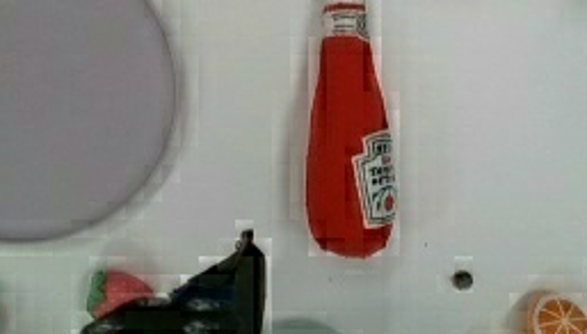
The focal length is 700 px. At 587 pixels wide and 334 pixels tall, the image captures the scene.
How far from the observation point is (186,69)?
0.526 metres

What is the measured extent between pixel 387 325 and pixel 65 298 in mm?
249

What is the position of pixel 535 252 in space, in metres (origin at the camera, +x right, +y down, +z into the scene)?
(0.182, 0.064, 0.531)

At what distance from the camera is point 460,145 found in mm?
537

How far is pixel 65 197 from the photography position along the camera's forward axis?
533mm

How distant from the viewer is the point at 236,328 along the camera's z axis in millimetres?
113

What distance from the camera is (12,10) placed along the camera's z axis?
51.6 cm

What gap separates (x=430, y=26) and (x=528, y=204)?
0.506 feet

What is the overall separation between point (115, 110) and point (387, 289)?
0.805ft

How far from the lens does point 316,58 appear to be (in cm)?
52.5

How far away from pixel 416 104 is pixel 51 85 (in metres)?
0.276

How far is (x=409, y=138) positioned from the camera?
535 millimetres

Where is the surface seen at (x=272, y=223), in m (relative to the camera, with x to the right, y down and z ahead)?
(-0.016, 0.043, 0.538)

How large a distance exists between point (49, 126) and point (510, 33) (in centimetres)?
35.7

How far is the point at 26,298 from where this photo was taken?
0.547 meters

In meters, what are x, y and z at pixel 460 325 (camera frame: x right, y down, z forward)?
(0.126, 0.119, 0.534)

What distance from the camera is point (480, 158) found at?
0.537m

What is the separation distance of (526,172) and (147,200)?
0.290 metres
